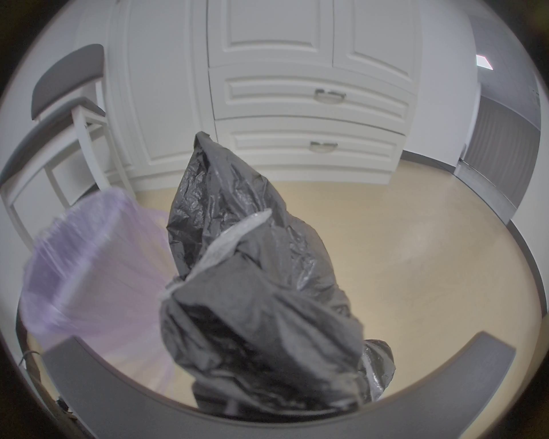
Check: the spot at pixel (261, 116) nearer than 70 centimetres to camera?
Yes.
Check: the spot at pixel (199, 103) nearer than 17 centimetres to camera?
No.
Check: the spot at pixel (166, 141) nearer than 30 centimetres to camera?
No.
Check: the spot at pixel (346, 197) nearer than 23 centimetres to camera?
No.
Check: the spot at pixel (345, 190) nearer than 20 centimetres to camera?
No.
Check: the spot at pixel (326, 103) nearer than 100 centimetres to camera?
Yes.
